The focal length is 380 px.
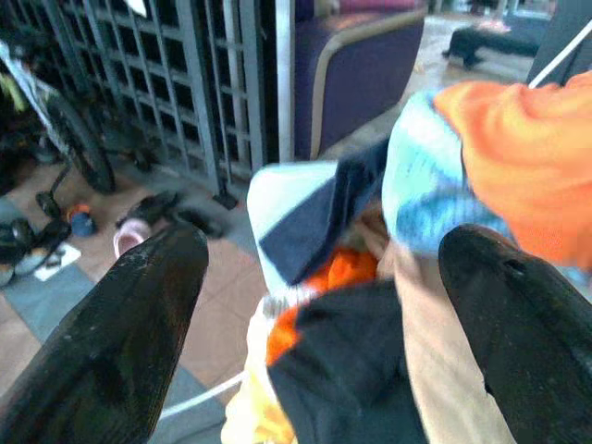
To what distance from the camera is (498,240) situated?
0.281ft

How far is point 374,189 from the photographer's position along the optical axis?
0.25m

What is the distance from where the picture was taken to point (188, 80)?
1.05m

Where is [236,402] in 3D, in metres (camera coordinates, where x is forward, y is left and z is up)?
(0.264, 0.043, -0.128)

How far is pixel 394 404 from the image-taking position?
0.575 feet

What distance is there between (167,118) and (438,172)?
1.16 m

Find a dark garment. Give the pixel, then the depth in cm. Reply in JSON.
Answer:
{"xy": [342, 369], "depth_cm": 19.3}

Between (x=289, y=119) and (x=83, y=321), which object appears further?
(x=289, y=119)

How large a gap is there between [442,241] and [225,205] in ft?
3.66

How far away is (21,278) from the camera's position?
98.4cm

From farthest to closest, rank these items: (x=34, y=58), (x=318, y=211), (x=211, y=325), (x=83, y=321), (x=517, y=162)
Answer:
(x=34, y=58)
(x=211, y=325)
(x=318, y=211)
(x=517, y=162)
(x=83, y=321)

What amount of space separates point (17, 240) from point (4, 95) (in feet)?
2.11

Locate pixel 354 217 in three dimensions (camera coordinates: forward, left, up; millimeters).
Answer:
(260, -39, 3)

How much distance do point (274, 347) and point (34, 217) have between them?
119.6cm

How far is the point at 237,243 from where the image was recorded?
109.4 cm

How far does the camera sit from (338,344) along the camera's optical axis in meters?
0.20

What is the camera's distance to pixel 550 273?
0.232 feet

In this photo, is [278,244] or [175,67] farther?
[175,67]
